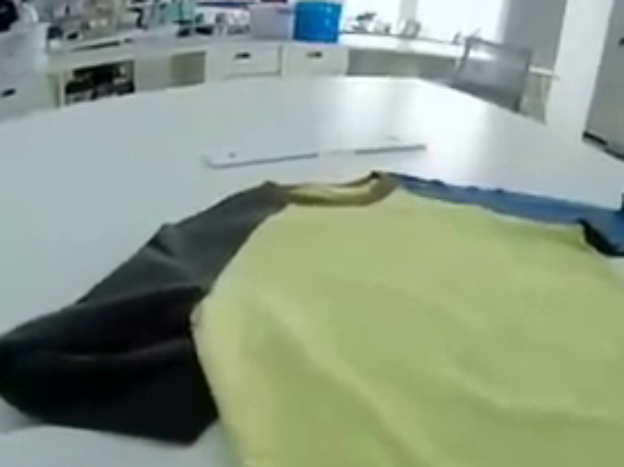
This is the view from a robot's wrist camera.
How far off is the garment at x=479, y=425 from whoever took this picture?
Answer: Approx. 21.4 cm.
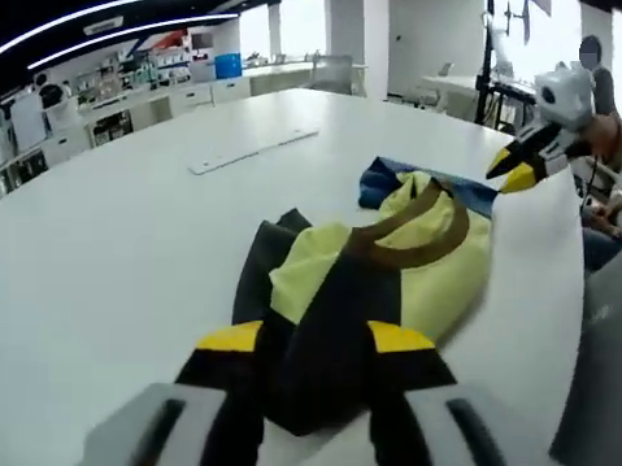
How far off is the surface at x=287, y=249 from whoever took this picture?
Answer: Approx. 25.5 cm.
